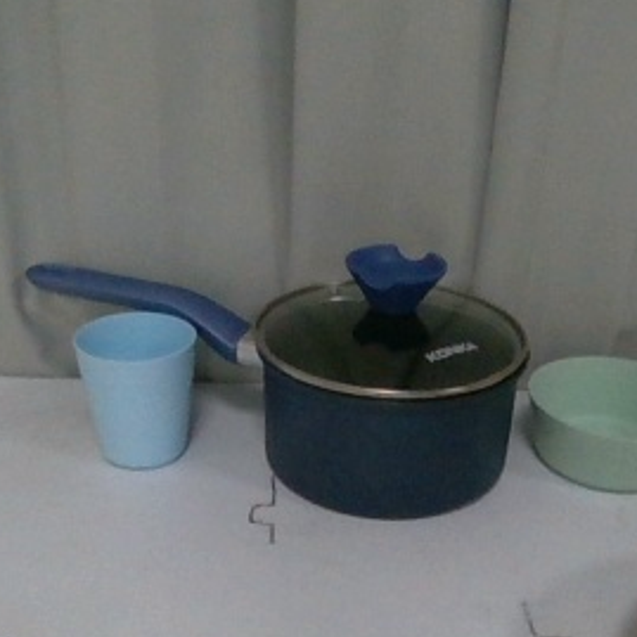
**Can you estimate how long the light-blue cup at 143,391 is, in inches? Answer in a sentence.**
The object referred to as the light-blue cup at 143,391 is roughly 4.0 inches long.

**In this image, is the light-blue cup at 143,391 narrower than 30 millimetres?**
no

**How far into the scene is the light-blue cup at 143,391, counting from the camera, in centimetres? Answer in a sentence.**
The distance from the camera to the light-blue cup at 143,391 is 58.4 centimetres.

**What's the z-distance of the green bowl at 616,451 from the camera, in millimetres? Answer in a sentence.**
The distance from the camera to the green bowl at 616,451 is 586 millimetres.

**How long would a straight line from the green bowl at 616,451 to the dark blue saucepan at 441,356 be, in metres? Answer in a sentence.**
A straight line from the green bowl at 616,451 to the dark blue saucepan at 441,356 would be 0.131 metres long.

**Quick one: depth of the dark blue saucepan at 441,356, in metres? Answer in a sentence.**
In this image, the depth of the dark blue saucepan at 441,356 is roughly 0.553 metres.

